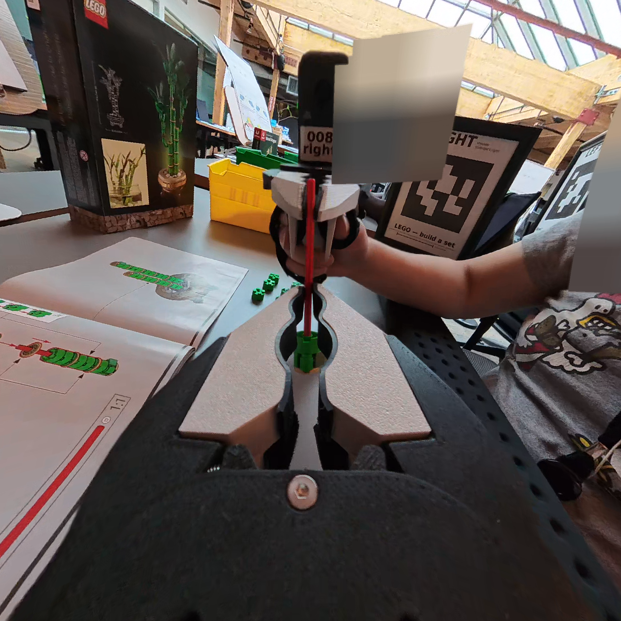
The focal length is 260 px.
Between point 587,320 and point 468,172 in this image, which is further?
point 468,172

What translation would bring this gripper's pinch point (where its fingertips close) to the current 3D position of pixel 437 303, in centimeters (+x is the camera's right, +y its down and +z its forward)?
(19.1, 0.4, 23.9)

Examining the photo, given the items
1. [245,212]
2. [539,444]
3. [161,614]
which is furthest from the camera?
[245,212]

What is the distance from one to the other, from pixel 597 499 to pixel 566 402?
8.0 centimetres

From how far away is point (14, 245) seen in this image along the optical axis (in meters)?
0.290

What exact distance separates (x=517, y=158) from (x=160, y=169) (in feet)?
2.204

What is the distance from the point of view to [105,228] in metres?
0.368

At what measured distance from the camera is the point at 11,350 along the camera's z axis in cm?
17.8

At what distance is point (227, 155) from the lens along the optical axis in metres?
1.328

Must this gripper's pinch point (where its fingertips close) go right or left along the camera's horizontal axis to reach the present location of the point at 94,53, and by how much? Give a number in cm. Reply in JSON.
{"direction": "left", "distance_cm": 23.4}

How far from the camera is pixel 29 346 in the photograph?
0.184m

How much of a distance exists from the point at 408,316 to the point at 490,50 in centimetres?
691.4

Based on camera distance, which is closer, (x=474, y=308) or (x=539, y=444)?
(x=539, y=444)

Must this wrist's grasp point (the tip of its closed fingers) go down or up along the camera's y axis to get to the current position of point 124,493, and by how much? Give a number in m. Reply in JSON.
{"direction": "down", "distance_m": 0.052}

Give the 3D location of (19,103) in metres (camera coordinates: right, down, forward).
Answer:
(-0.335, -0.239, 0.300)

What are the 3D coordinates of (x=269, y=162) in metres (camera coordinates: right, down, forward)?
(-0.122, -0.441, 0.778)

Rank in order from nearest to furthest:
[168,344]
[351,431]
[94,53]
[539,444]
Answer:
[351,431] → [168,344] → [539,444] → [94,53]

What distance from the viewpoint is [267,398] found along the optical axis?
0.239ft

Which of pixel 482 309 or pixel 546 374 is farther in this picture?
pixel 482 309

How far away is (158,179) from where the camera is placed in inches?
16.37

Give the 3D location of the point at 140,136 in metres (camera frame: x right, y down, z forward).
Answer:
(-0.238, -0.242, 0.364)

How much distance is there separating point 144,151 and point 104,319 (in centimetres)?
28.4

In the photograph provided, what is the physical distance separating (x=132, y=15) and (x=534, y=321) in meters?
0.611

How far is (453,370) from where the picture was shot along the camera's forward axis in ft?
0.957

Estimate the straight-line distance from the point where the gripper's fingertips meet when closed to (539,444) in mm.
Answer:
293

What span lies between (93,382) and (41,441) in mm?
40

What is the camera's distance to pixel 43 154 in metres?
1.798
